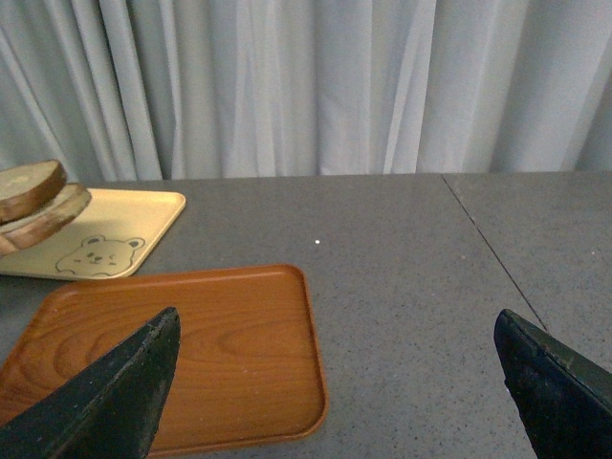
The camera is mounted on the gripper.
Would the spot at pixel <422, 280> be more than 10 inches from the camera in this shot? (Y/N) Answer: Y
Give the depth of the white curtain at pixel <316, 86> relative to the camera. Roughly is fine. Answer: Around 25 inches
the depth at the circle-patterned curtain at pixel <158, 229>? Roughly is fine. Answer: This image doesn't seem to have a circle-patterned curtain in it.
